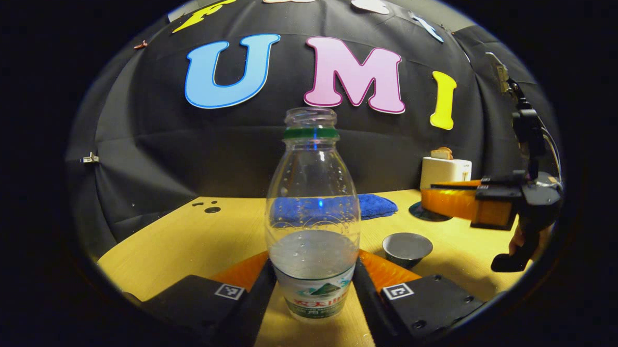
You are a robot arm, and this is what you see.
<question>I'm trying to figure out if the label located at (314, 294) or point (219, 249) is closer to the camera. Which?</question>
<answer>the label located at (314, 294)</answer>
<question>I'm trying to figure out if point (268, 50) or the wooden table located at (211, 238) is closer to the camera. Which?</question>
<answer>the wooden table located at (211, 238)</answer>
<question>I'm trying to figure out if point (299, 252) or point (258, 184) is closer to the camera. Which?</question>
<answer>point (299, 252)</answer>
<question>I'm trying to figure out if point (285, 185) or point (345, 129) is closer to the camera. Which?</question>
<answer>point (285, 185)</answer>
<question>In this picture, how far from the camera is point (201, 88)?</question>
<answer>38 cm</answer>
